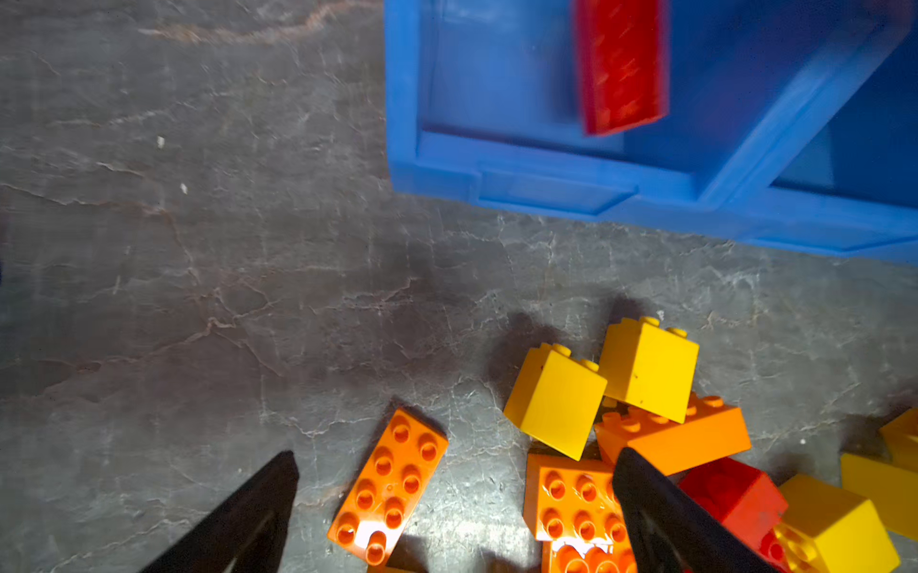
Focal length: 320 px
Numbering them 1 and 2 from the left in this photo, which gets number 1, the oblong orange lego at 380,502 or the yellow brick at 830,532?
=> the oblong orange lego
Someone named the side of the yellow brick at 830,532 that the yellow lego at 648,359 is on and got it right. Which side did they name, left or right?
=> left
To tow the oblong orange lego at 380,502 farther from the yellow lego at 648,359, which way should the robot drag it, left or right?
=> left
